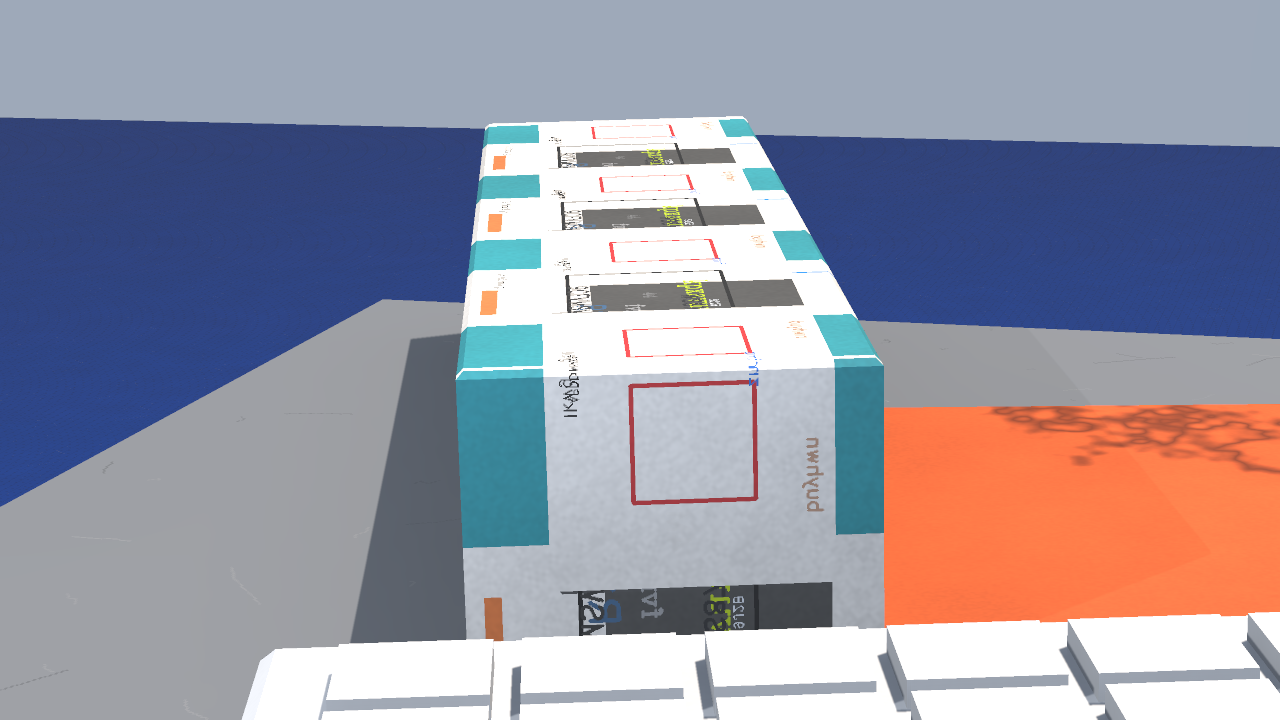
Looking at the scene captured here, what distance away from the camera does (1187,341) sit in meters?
0.461

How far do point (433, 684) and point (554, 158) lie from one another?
189 mm

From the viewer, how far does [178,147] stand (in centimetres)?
484.6

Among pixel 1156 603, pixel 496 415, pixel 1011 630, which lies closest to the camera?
pixel 1011 630

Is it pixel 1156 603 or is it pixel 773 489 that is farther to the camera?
pixel 1156 603

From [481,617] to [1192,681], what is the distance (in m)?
0.085

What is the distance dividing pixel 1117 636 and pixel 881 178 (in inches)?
161.13

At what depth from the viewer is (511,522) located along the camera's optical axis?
0.963 feet

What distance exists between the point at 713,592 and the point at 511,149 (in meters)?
0.163

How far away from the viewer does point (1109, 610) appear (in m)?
0.321

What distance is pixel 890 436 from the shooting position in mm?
402

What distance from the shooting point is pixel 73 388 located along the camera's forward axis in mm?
3050

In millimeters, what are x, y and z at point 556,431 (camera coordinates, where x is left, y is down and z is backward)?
(9, 8, -291)

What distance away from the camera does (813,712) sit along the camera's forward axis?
246mm

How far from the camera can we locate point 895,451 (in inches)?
15.48

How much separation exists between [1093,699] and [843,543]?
0.154 feet

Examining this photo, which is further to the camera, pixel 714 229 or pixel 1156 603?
pixel 714 229

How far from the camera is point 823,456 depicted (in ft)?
0.961

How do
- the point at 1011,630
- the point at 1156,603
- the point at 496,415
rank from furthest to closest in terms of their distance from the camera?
the point at 1156,603 → the point at 496,415 → the point at 1011,630

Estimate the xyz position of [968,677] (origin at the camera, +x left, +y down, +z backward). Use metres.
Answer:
(-0.032, 0.031, -0.254)

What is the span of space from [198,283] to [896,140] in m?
1.572

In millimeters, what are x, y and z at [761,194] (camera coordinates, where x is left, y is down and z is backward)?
(-19, -25, -395)
